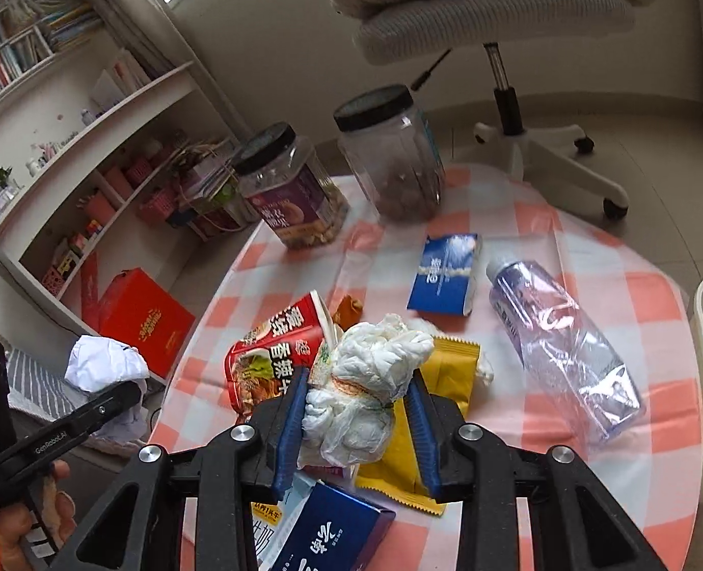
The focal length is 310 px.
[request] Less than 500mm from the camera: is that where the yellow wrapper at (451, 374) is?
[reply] yes
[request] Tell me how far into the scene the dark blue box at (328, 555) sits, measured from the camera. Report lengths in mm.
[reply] 153
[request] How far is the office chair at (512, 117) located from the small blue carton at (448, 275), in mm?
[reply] 530
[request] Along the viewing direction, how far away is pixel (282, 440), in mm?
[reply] 77
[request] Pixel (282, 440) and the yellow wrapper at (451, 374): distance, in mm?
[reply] 164
